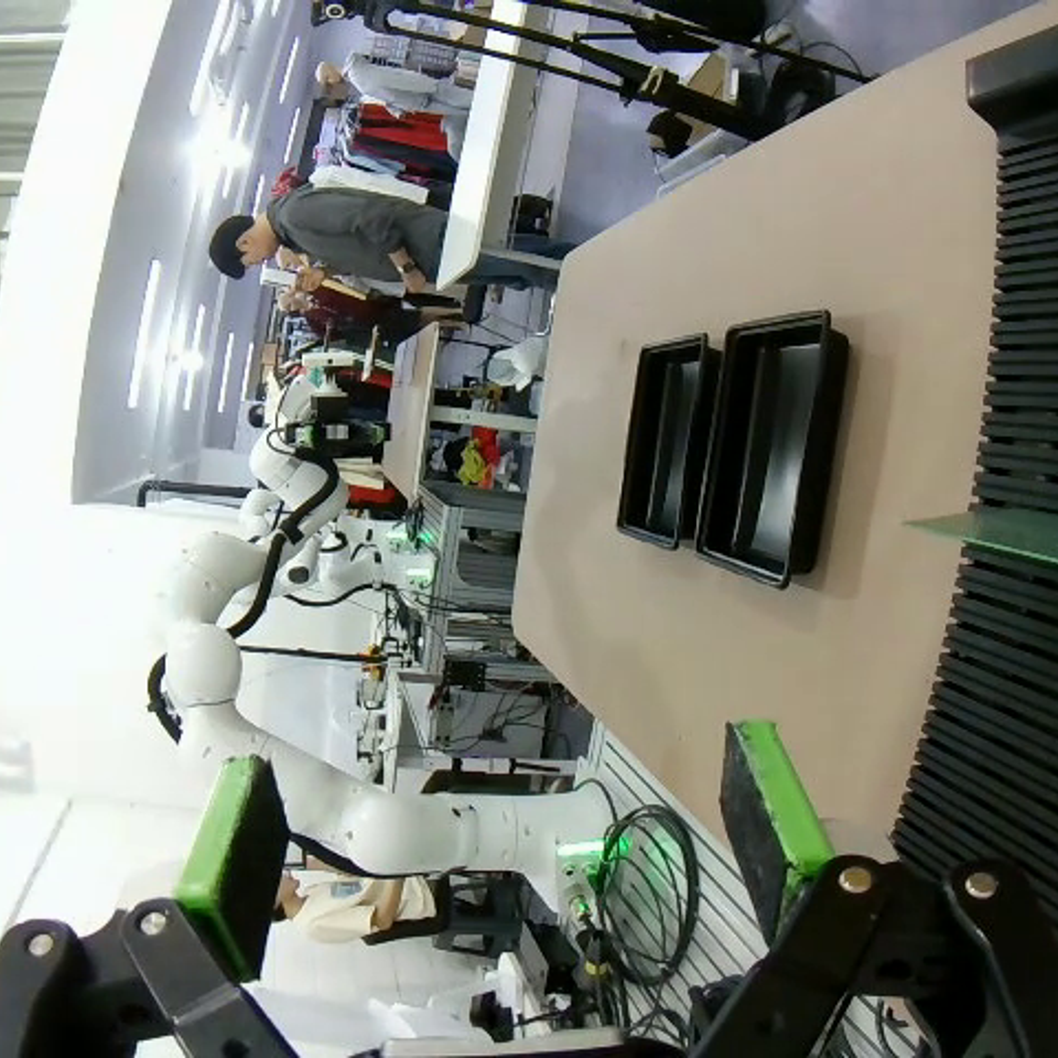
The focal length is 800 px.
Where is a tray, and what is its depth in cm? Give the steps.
Position in the image: (783, 364)
Endpoints: (753, 576), (792, 315)
Size in the image = sqrt((792 - 753)^2 + (576 - 315)^2) = 264 px
Physical size ≈ 19.0 cm
Depth = focal length * physical size / size in the image = 800 * 19.0 / 264 = 57.6 cm
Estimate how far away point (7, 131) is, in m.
3.182
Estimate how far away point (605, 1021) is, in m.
1.017
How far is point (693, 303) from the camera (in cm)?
74.4
